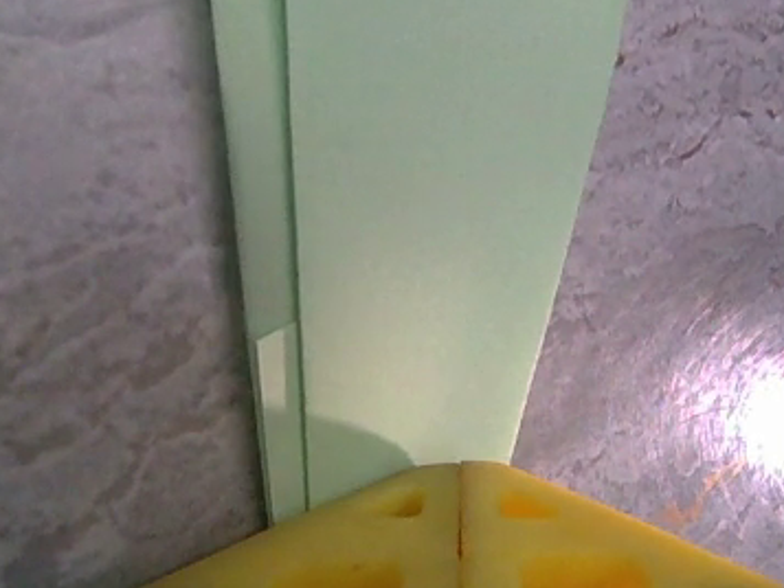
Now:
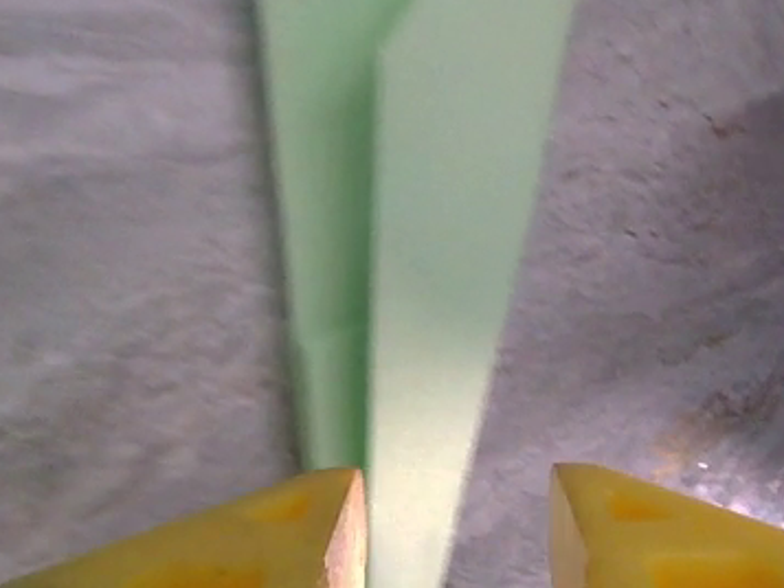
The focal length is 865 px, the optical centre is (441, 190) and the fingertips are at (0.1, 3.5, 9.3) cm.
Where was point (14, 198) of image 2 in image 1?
out of view
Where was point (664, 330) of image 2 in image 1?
[778, 242]
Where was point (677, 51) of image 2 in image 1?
out of view
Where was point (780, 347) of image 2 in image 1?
out of view
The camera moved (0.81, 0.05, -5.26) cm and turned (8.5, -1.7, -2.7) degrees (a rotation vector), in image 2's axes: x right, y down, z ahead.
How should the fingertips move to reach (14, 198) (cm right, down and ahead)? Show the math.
In image 1: out of view, so can't triangulate
Estimated depth ≈ 10.2 cm
Right of the camera = (x − centre x) × depth / focal length = (14 − 441) × 10.2 / 865 = -5.0 cm
Down from the camera = (y − centre y) × depth / focal length = (198 − 190) × 10.2 / 865 = 0.1 cm
Offset = (right, down, depth) − fingertips = (-5.0, 0.1, 10.2) − (0.1, 3.5, 9.3) = (-5.1, -3.4, 0.9) cm
Is that point where the fingertips would close? no
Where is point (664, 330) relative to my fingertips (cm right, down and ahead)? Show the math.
In image 1: (778, 242)
Lens distortion: small
Corrected for the turn = (778, 242) rotated by (-8.5, 1.7, 2.7) degrees = (810, 392)
Parallax in x = 810 − 664 = 146 px
Pixels from centre = 810 − 441 = 369 px
Depth = (focal length × move right − pixels from centre × move ahead) / parallax = (865 × 0.81 − 369 × (-5.26)) / 146 = (700.65 − (-1940.94)) / 146 = 2641.59 / 146 = 18.1 cm
Right of the camera = (x − centre x) × depth / focal length = (664 − 441) × 18.1 / 865 = 4.7 cm
Down from the camera = (y − centre y) × depth / focal length = (330 − 190) × 18.1 / 865 = 2.9 cm
Offset = (right, down, depth) − fingertips = (4.7, 2.9, 18.1) − (0.1, 3.5, 9.3) = (4.6, -0.6, 8.8) cm
Is that point where the fingertips would close? no
